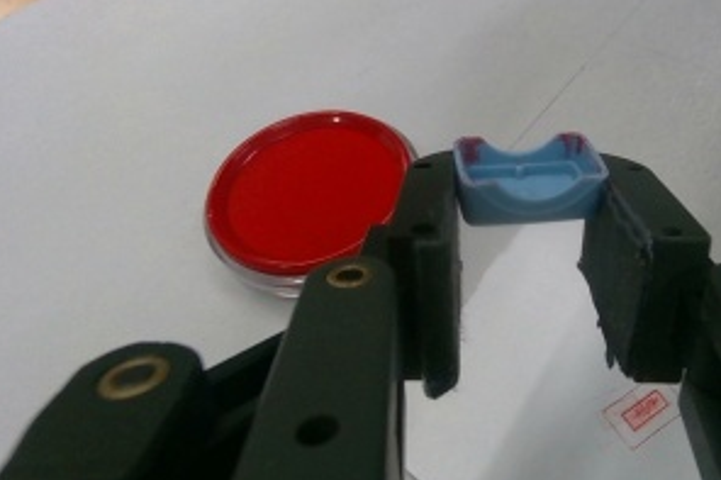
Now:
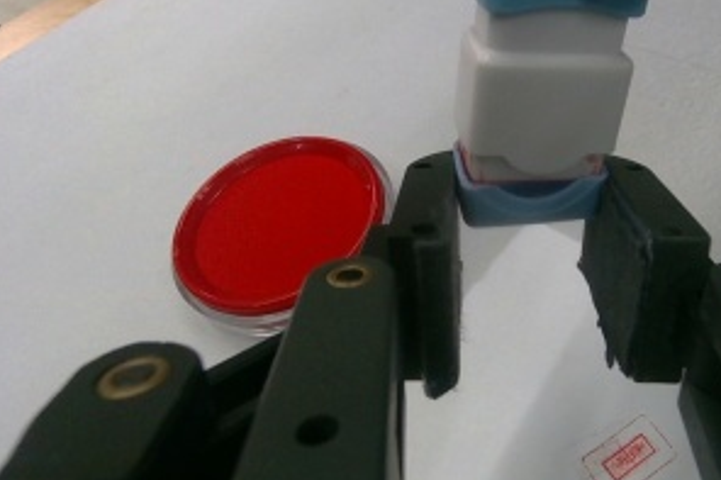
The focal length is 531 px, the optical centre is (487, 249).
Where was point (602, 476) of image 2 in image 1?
[622, 425]
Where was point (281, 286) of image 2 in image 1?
[317, 248]
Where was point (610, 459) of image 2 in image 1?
[628, 411]
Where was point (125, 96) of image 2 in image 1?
[139, 63]
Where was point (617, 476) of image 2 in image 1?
[635, 425]
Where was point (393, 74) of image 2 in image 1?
[412, 57]
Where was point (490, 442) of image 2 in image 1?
[519, 395]
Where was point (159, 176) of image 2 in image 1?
[180, 142]
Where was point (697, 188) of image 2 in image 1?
[701, 177]
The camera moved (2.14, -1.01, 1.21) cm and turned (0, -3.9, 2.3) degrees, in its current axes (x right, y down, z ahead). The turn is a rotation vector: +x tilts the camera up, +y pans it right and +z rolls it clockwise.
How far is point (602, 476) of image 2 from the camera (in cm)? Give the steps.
Match in image 1: (622, 425)
Lens distortion: small
Corrected for the turn = (622, 425) rotated by (0, 3.9, -2.3) degrees = (668, 422)
Parallax in x = 668 − 602 = 66 px
Pixels from centre = 668 − 487 = 181 px
Depth = (focal length × move right − pixels from centre × move ahead) ÷ parallax = (531 × 2.14 − 181 × 1.21) ÷ 66 = (1136.34 − 219.01) ÷ 66 = 917.33 ÷ 66 = 13.9 cm
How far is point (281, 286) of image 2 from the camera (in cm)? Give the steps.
Match in image 1: (317, 248)
Lens distortion: small
Corrected for the turn = (317, 248) rotated by (0, 3.9, -2.3) degrees = (356, 254)
Parallax in x = 356 − 281 = 75 px
Pixels from centre = 356 − 487 = -131 px
Depth = (focal length × move right − pixels from centre × move ahead) ÷ parallax = (531 × 2.14 − (-131) × 1.21) ÷ 75 = (1136.34 − (-158.51)) ÷ 75 = 1294.85 ÷ 75 = 17.3 cm
